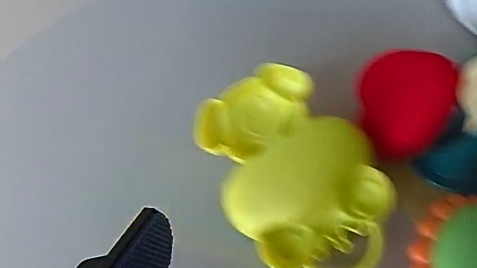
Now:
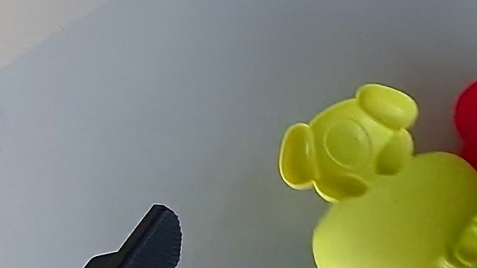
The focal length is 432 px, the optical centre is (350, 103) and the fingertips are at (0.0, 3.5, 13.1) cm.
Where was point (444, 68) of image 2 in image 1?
[354, 51]
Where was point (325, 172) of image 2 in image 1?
[233, 138]
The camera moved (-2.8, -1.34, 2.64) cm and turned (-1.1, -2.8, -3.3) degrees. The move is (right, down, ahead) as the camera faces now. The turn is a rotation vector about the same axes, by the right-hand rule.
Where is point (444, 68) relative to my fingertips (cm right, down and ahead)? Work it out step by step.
In image 1: (354, 51)
Lens distortion: small
With the camera's turn undone = (354, 51) rotated by (1.1, 2.8, 3.3) degrees = (378, 43)
Parallax in x = 378 - 444 = -66 px
Pixels from centre = 378 - 350 = 28 px
Depth = (focal length · move right - pixels from centre · move ahead) / parallax = (432 · (-2.8) - 28 · 2.64) / (-66) = (-1209.6 - 73.92) / (-66) = -1283.52 / (-66) = 19.4 cm
Right of the camera = (x - centre x) · depth / focal length = (444 - 350) · 19.4 / 432 = 4.2 cm
Down from the camera = (y - centre y) · depth / focal length = (68 - 103) · 19.4 / 432 = -1.6 cm
Offset = (right, down, depth) - fingertips = (4.2, -1.6, 19.4) - (0.0, 3.5, 13.1) = (4.2, -5.1, 6.3) cm
If I closed now, would that point be between the fingertips? no
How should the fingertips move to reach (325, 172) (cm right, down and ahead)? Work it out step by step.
In image 1: (233, 138)
Lens distortion: small
With the camera's turn undone = (233, 138) rotated by (1.1, 2.8, 3.3) degrees = (254, 123)
Parallax in x = 254 - 325 = -71 px
Pixels from centre = 254 - 350 = -96 px
Depth = (focal length · move right - pixels from centre · move ahead) / parallax = (432 · (-2.8) - (-96) · 2.64) / (-71) = (-1209.6 - (-253.44)) / (-71) = -956.16 / (-71) = 13.5 cm
Right of the camera = (x - centre x) · depth / focal length = (325 - 350) · 13.5 / 432 = -0.8 cm
Down from the camera = (y - centre y) · depth / focal length = (172 - 103) · 13.5 / 432 = 2.2 cm
Offset = (right, down, depth) - fingertips = (-0.8, 2.2, 13.5) - (0.0, 3.5, 13.1) = (-0.8, -1.3, 0.4) cm
If I closed now, would that point be between the fingertips? maybe
